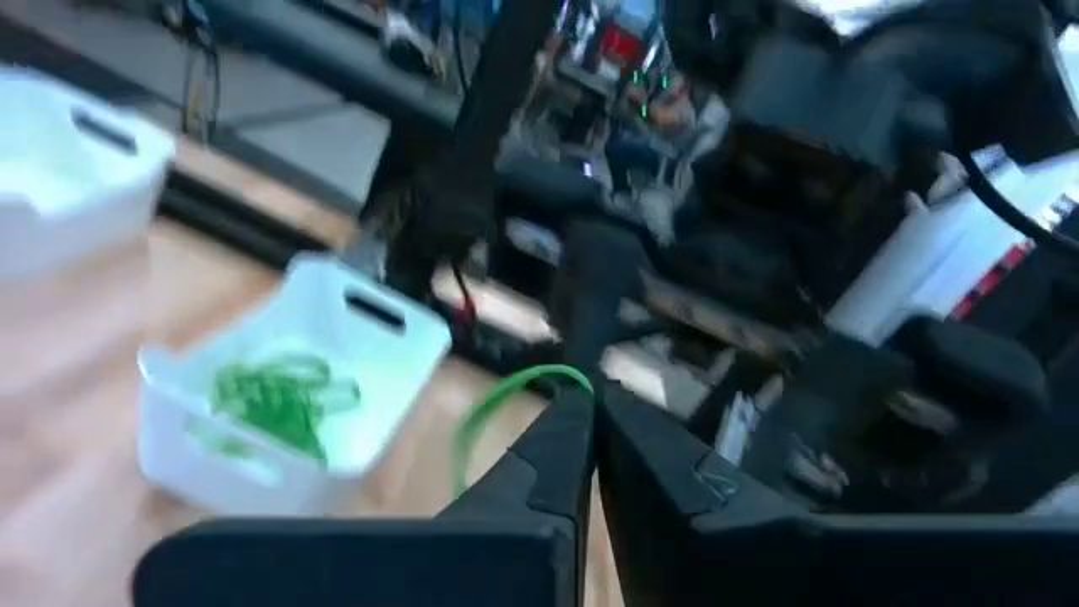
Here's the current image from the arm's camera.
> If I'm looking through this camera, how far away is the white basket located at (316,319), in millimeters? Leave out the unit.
454
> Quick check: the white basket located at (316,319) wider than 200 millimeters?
no
